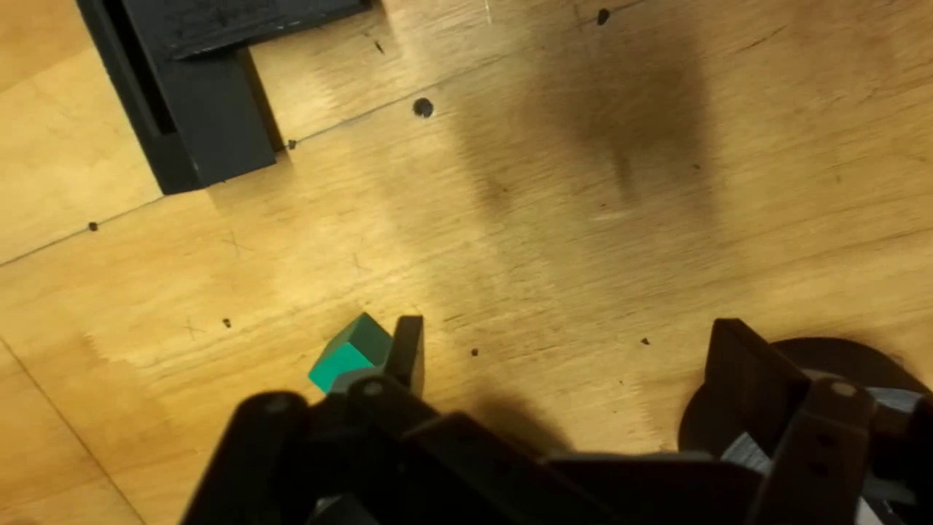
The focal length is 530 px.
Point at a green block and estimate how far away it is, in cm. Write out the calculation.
Pixel: (358, 348)
Endpoints: (320, 389), (381, 328)
Span in the image = √((381 − 320)² + (389 − 328)²) = 86 px
Physical span ≈ 4.5 cm
Depth = focal length × physical span / span in the image = 530 × 4.5 / 86 = 27.7 cm
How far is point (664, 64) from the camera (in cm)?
23.9
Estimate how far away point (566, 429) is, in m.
0.312
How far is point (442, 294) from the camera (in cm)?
28.9
